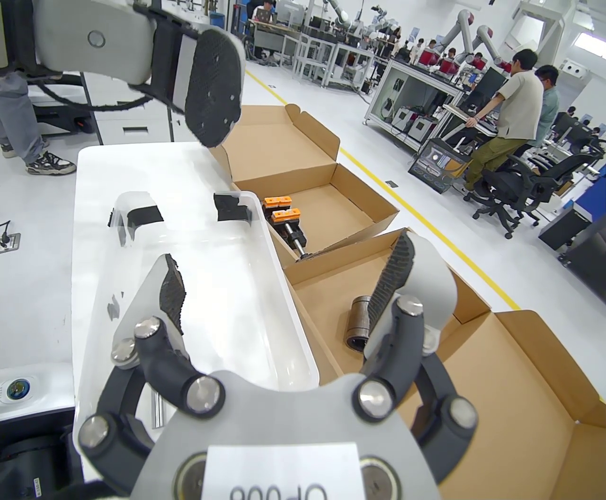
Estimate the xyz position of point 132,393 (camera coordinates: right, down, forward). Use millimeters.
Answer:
(-54, 51, 73)

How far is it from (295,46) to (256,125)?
4950 millimetres

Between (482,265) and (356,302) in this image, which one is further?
(482,265)

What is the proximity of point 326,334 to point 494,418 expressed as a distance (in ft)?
0.77

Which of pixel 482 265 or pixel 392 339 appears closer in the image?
pixel 392 339

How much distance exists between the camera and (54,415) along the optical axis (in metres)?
0.47

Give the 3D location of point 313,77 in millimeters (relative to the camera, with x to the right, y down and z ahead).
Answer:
(383, -3220, 4394)

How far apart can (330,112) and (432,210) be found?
214.0 cm

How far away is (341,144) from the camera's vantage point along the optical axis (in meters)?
2.74

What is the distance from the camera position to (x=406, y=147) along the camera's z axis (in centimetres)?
323.2

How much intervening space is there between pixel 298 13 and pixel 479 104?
338.8cm

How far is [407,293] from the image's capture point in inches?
3.26

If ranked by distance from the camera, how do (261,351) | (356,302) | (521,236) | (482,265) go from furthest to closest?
1. (521,236)
2. (482,265)
3. (356,302)
4. (261,351)

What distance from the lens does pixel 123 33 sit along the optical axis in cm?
11.8

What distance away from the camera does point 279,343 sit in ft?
1.01

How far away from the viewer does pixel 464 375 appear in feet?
0.94

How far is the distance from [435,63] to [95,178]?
418.1cm

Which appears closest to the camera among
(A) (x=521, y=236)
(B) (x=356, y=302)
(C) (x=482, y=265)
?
(B) (x=356, y=302)

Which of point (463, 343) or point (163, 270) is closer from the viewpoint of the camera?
point (163, 270)

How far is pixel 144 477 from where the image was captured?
0.155 ft

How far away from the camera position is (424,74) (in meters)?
2.78

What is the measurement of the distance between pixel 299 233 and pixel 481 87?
3.05m

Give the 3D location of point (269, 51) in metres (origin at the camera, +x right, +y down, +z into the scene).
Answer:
(-0.475, -3.683, 4.310)
